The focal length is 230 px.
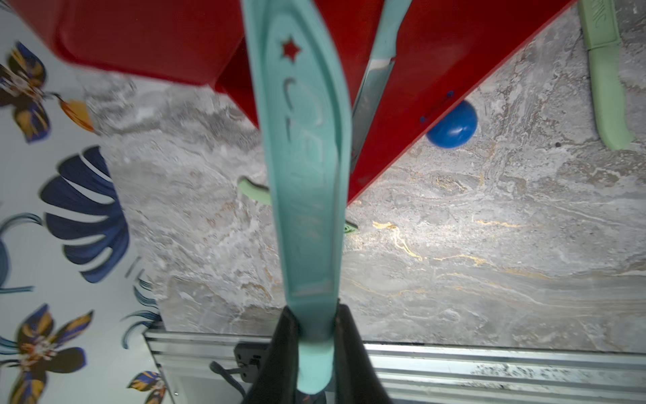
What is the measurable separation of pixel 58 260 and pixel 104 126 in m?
0.193

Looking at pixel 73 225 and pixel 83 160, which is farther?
pixel 83 160

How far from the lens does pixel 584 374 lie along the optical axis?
27.2 centimetres

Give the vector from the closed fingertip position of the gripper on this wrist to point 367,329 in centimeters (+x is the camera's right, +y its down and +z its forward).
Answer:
(7.2, 13.8, 23.3)

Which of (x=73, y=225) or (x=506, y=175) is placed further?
(x=73, y=225)

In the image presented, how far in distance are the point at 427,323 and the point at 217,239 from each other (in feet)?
1.056

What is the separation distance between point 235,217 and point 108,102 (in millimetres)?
245

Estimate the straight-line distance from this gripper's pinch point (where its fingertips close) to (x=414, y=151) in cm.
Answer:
21.5

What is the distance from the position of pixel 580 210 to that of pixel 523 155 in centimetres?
8.0

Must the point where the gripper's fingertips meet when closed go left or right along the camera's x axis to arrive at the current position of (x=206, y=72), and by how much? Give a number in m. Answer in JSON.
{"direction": "left", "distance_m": 0.062}

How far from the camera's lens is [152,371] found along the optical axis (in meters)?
0.448

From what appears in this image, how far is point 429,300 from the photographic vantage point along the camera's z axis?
0.296 meters

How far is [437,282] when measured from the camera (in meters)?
0.287

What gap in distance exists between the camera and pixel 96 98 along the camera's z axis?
33.7cm

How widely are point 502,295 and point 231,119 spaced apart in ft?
1.297

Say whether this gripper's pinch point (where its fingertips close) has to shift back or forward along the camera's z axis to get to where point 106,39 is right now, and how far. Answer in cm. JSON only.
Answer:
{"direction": "back", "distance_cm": 2.4}

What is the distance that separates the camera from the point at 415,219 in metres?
0.274

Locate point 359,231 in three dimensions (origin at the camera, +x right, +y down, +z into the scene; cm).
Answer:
(5.3, 4.8, 29.4)

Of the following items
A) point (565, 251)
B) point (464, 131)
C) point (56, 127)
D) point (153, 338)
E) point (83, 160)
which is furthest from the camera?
point (153, 338)

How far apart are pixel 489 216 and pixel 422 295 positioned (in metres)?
0.123

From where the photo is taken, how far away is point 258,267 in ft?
1.131

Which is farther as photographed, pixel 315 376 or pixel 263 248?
pixel 263 248

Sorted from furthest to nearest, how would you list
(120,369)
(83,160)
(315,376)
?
(120,369)
(83,160)
(315,376)

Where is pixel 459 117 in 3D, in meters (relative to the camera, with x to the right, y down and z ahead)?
(0.088, -0.043, 0.141)

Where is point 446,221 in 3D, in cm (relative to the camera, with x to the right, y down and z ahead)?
(15.2, 3.3, 26.7)

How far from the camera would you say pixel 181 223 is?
359 millimetres

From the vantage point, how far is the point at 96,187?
1.243 feet
